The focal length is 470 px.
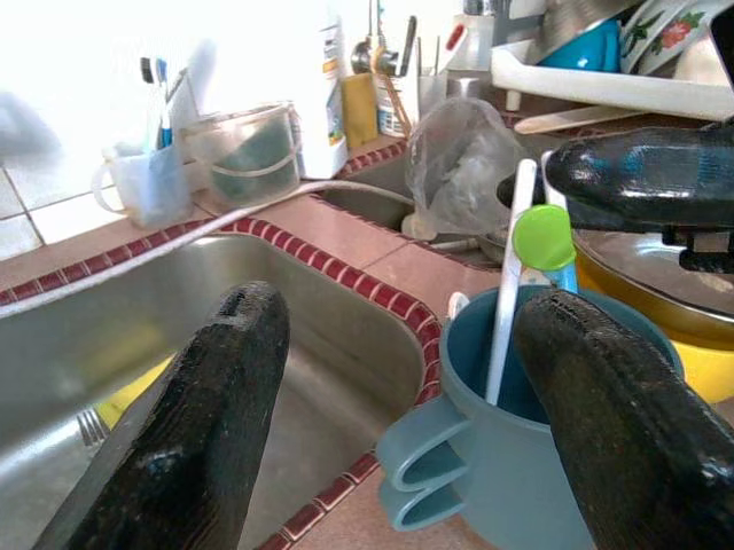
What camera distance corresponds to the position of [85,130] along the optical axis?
441 mm

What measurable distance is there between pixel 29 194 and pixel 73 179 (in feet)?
0.131

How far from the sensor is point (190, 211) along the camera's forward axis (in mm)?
481

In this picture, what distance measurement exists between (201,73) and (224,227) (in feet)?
0.580

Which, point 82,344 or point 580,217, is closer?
point 580,217

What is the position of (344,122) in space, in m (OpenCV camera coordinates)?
(-0.035, -0.203, 0.623)

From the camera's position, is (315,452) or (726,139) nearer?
(726,139)

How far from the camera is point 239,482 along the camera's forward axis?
0.070 meters

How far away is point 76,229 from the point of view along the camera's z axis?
0.463 metres

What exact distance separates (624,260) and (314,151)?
371 mm

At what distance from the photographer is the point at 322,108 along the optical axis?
509 mm

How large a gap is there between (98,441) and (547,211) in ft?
1.471

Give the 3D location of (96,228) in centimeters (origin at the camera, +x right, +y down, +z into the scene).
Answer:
(-28.2, -4.4, 47.2)

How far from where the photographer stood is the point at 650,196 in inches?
5.48

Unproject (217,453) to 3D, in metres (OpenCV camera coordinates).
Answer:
(-0.020, 0.024, 0.061)

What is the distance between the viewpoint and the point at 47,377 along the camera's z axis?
41.0 centimetres

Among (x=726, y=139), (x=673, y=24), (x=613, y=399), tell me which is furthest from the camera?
(x=673, y=24)

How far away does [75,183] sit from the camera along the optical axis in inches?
17.75

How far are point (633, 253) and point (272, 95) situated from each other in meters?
0.410

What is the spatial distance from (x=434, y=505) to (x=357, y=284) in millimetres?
220

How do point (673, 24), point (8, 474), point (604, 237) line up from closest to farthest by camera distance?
point (604, 237), point (8, 474), point (673, 24)

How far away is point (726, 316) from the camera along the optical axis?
19.0 centimetres

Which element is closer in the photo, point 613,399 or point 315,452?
point 613,399
